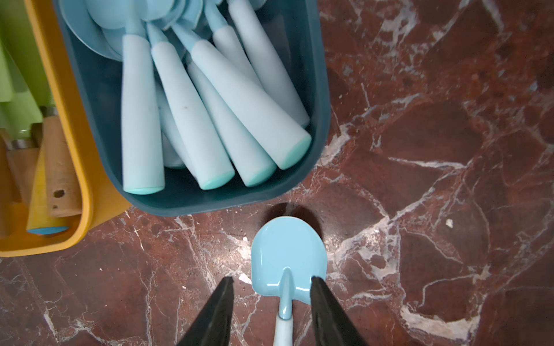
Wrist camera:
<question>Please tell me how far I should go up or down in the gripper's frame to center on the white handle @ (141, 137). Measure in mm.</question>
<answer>Up: 48 millimetres</answer>
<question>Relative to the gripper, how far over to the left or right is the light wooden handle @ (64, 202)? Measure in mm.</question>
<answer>Left: 168 millimetres</answer>
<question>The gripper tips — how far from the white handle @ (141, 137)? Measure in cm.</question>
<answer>12.4 centimetres</answer>
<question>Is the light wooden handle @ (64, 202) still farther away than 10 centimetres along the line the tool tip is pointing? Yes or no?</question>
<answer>No</answer>
